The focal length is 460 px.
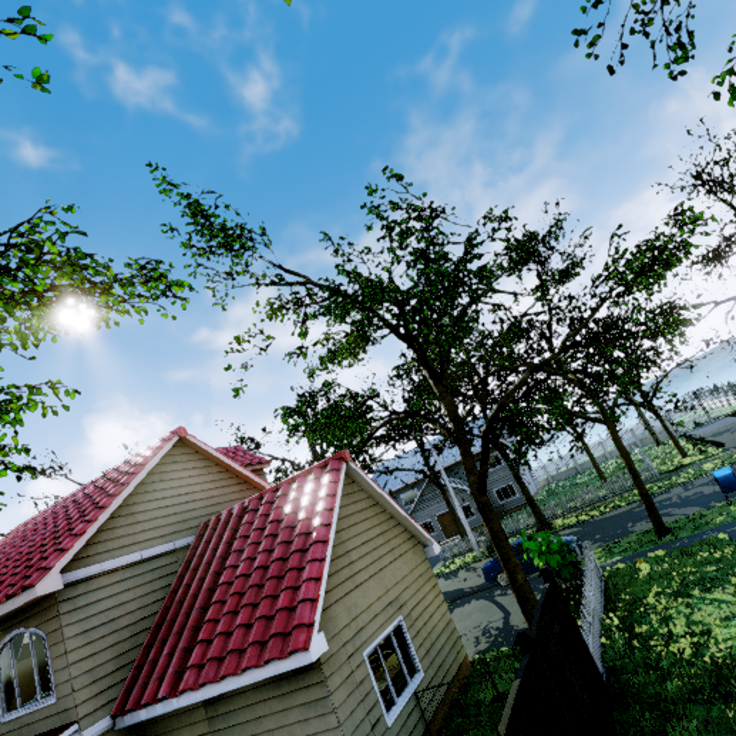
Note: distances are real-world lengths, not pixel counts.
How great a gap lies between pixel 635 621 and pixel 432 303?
30.5 ft

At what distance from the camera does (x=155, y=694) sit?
9.62 m

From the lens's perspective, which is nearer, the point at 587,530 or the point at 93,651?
the point at 93,651

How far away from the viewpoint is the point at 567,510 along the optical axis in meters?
29.9

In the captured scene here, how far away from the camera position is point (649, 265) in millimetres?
11080

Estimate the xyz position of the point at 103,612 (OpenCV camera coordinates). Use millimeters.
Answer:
(-5867, 5485, 10825)

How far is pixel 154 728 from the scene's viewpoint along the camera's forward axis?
1010 cm

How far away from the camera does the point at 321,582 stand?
905 cm

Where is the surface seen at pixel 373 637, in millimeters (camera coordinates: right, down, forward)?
(177, 5843, 10037)

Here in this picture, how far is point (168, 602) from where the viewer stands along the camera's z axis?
1177cm

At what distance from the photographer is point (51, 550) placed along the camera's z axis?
10994 millimetres

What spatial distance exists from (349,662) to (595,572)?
915cm

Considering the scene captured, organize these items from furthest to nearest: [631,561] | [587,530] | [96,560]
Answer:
[587,530], [631,561], [96,560]

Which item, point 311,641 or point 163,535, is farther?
point 163,535

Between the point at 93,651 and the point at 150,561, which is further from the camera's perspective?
the point at 150,561

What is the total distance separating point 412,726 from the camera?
380 inches

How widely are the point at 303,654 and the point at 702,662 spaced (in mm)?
7453

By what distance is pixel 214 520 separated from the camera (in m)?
13.6

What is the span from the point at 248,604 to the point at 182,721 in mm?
2639

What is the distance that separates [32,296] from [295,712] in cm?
1010

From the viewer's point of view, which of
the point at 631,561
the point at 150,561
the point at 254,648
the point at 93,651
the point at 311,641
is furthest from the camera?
the point at 631,561

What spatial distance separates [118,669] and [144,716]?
1.39m

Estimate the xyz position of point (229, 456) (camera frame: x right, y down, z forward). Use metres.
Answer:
(-5.05, 3.28, 17.50)
